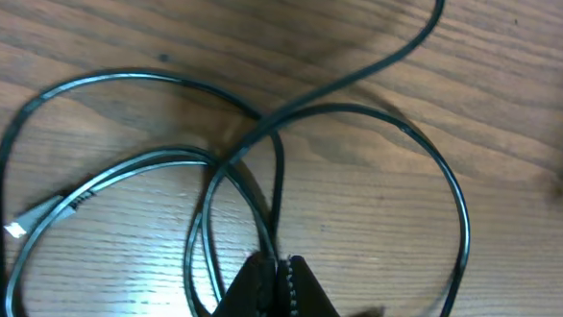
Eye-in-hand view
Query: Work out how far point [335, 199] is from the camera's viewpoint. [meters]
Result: 0.172 metres.
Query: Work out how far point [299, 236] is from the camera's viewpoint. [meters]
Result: 0.168 metres.
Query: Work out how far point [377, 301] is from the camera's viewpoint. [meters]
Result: 0.183 metres.
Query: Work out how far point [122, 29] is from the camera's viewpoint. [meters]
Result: 0.140 metres.
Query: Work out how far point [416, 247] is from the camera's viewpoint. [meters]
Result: 0.188 metres.
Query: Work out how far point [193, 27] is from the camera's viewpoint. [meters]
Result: 0.147 metres.
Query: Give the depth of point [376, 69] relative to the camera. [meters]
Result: 0.172 metres.
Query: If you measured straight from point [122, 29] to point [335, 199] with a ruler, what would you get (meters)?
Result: 0.134 metres.
